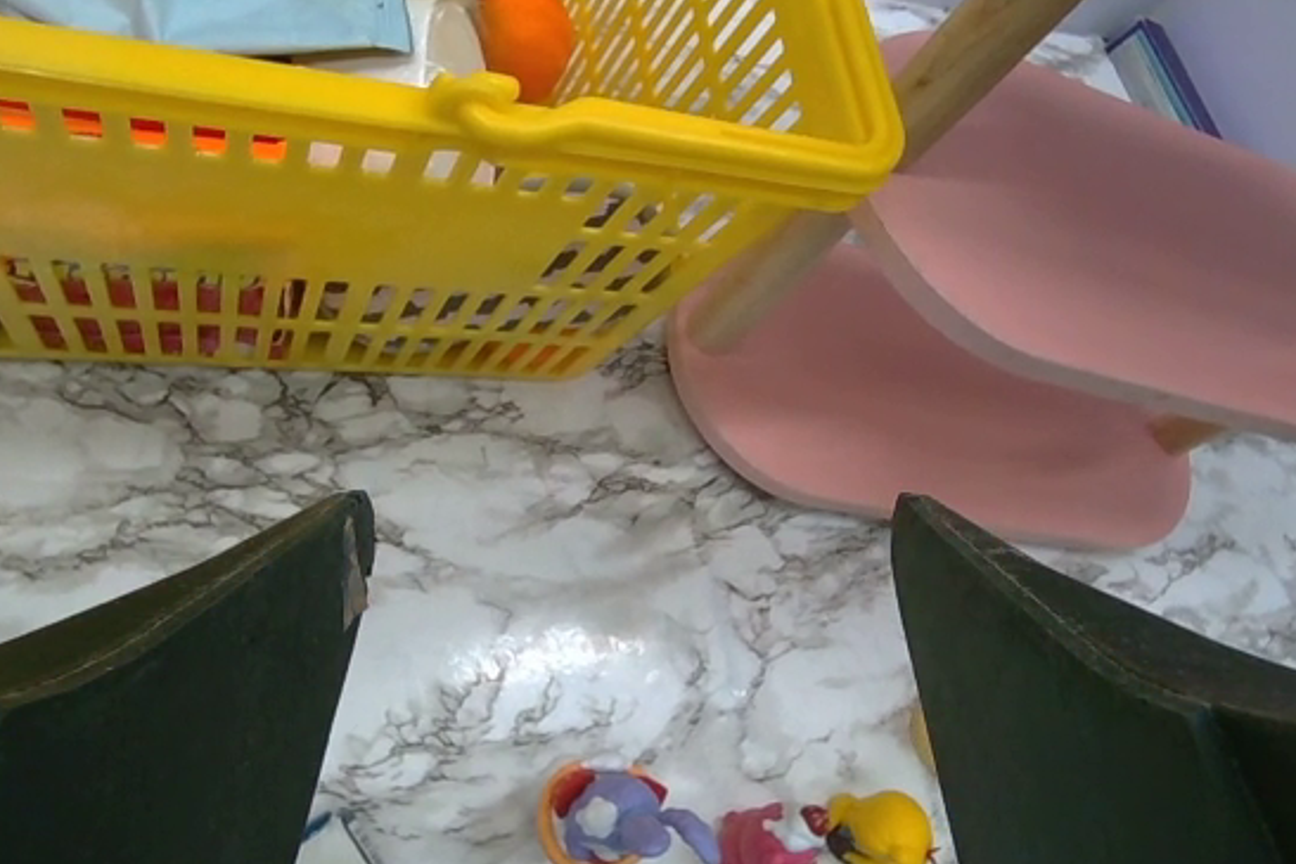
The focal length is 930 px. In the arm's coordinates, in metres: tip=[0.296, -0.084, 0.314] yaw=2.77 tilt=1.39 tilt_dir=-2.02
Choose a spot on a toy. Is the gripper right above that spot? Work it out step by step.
Toy: pixel (617, 824)
Going straight down, the gripper lands at: (371, 755)
Error right in the image ≈ 0.084 m
Error up in the image ≈ -0.028 m
Image right, in the arm's axes = (cos(yaw), sin(yaw)) = (cos(2.77), sin(2.77)) = (-0.932, 0.363)
Image up, in the arm's axes = (-sin(yaw), cos(yaw)) = (-0.363, -0.932)
Move = error right × image right + error up × image up = 0.084 × (-0.932, 0.363) + (-0.028) × (-0.363, -0.932) = (-0.068, 0.057) m
New position = tip + move = (0.296, -0.084) + (-0.068, 0.057) = (0.228, -0.027) m
Distance to move = √((-0.068)² + 0.057²) = 0.089 m
Lined up (within 0.02 m)? 0.089 ≥ 0.02, so no
